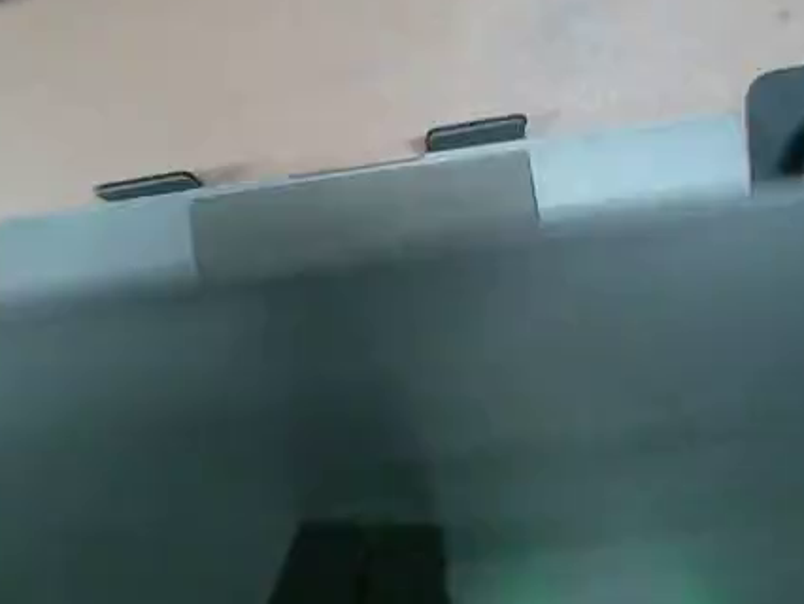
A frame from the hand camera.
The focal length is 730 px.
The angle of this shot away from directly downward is 11 deg.
